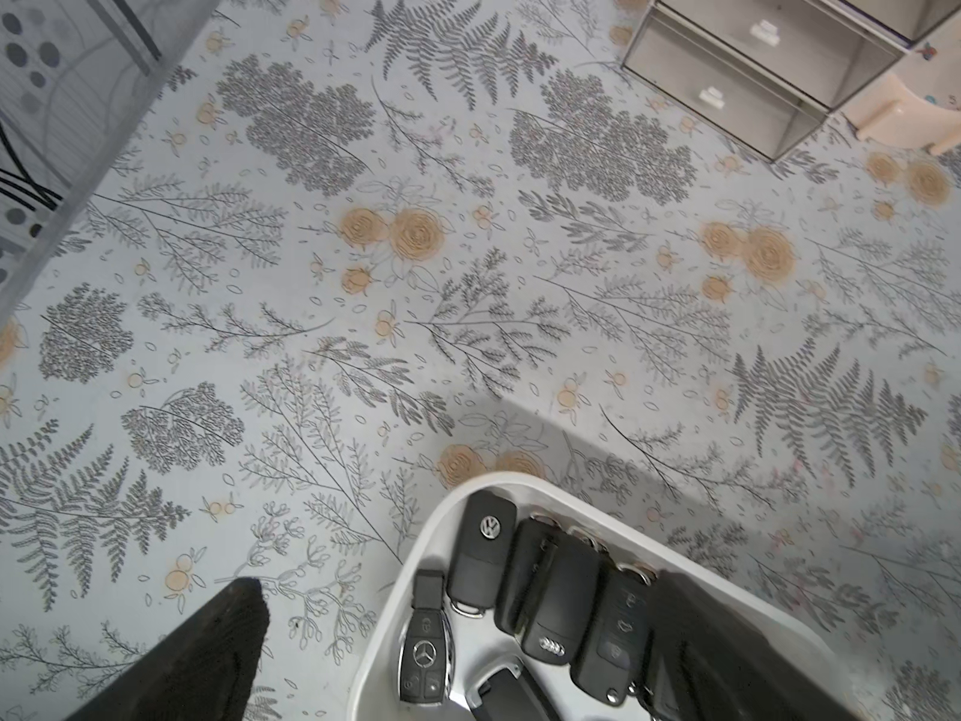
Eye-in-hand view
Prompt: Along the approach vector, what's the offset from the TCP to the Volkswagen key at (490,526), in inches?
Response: 4.8 in.

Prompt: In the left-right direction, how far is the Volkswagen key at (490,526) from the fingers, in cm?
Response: Right by 2.4 cm.

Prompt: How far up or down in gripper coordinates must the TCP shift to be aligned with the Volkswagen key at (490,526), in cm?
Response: Down by 11.4 cm.

